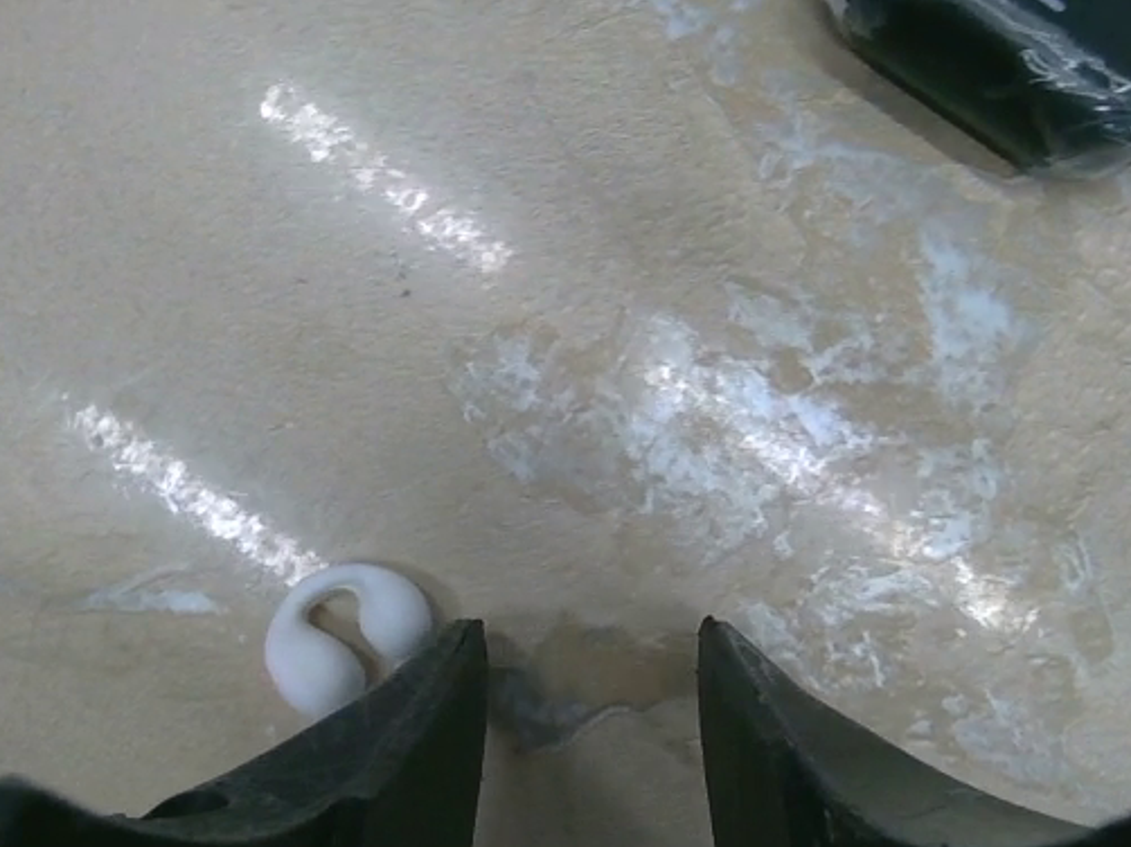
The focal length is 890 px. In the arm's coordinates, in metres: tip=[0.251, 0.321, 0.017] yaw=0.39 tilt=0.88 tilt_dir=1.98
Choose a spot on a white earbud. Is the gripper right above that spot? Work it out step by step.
White earbud: at (318, 676)
Where the gripper would land: (591, 637)
Offset right in the image: about -0.048 m
Offset up in the image: about -0.007 m
Image right, in the arm's axes = (cos(yaw), sin(yaw)) = (cos(0.39), sin(0.39)) = (0.925, 0.380)
Image up, in the arm's axes = (-sin(yaw), cos(yaw)) = (-0.380, 0.925)
Move = offset right * image right + offset up * image up = -0.048 * (0.925, 0.380) + (-0.007) * (-0.380, 0.925) = (-0.042, -0.025) m
Goal = tip + move = (0.251, 0.321) + (-0.042, -0.025) = (0.209, 0.296) m
Distance to move = sqrt((-0.042)^2 + (-0.025)^2) = 0.049 m
Lined up (within 0.02 m)? 0.049 >= 0.02, so no
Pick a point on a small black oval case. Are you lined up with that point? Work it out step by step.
Small black oval case: at (1073, 75)
Where the gripper would land: (591, 637)
Offset right in the image: about 0.070 m
Offset up in the image: about 0.085 m
Image right, in the arm's axes = (cos(yaw), sin(yaw)) = (cos(0.39), sin(0.39)) = (0.925, 0.380)
Image up, in the arm's axes = (-sin(yaw), cos(yaw)) = (-0.380, 0.925)
Move = offset right * image right + offset up * image up = 0.070 * (0.925, 0.380) + 0.085 * (-0.380, 0.925) = (0.032, 0.105) m
Goal = tip + move = (0.251, 0.321) + (0.032, 0.105) = (0.283, 0.426) m
Distance to move = sqrt(0.032^2 + 0.105^2) = 0.110 m
Lined up (within 0.02 m)? 0.110 >= 0.02, so no
